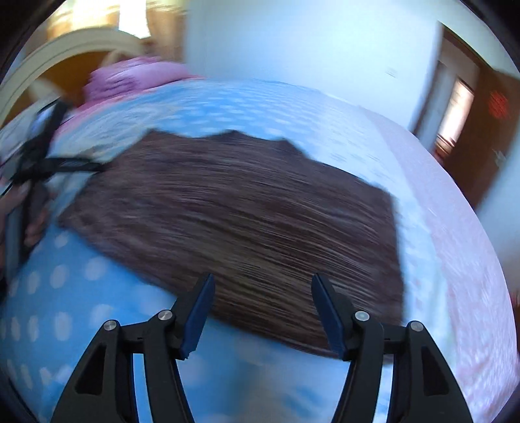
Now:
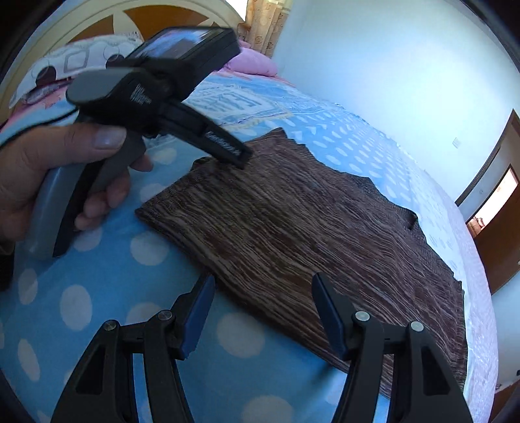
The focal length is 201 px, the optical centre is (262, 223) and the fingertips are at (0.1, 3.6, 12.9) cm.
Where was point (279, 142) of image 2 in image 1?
[149, 139]
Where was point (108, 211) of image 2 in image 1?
[43, 229]
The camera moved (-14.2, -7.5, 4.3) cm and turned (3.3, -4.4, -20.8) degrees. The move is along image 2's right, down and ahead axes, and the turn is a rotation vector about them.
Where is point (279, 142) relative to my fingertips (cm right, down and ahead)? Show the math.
In image 1: (149, 139)
Lens distortion: too large to triangulate
Depth by eye ≈ 27.3 cm
Right of the camera ≈ 2.4 cm
Down from the camera ≈ -11.7 cm
From the fingertips = (right, down, depth) - fingertips = (2.4, -11.7, 27.3) - (0.1, 3.6, 12.9) = (2.3, -15.3, 14.4) cm
Would the fingertips close on that exact spot? no
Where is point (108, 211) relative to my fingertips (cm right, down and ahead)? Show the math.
In image 1: (43, 229)
Lens distortion: too large to triangulate
Depth by eye ≈ 12.2 cm
Right of the camera ≈ -12.0 cm
Down from the camera ≈ -0.9 cm
From the fingertips = (right, down, depth) - fingertips = (-12.0, -0.9, 12.2) - (0.1, 3.6, 12.9) = (-12.1, -4.5, -0.7) cm
Would the fingertips close on that exact spot? no
